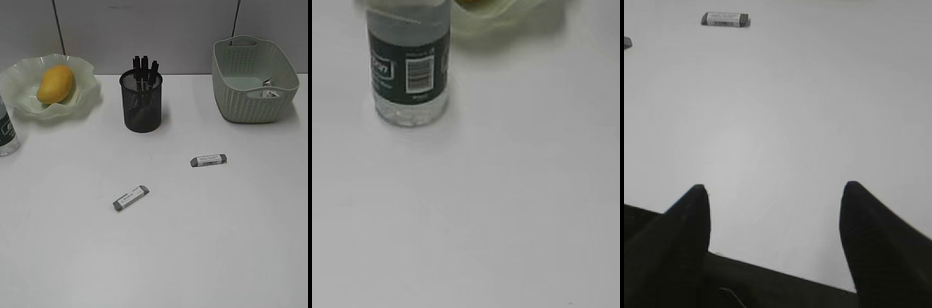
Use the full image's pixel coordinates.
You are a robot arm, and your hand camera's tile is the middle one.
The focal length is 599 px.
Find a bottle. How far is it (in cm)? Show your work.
Pixel: (407, 45)
Endpoints: (370, 50), (449, 50)
Size in the image = 449 − 370 = 79 px
True size ≈ 5.6 cm
Distance = focal length × true size ÷ size in the image = 599 × 5.6 ÷ 79 = 42.5 cm
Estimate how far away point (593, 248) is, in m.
0.407
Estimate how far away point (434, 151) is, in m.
0.456
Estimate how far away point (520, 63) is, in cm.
51.5
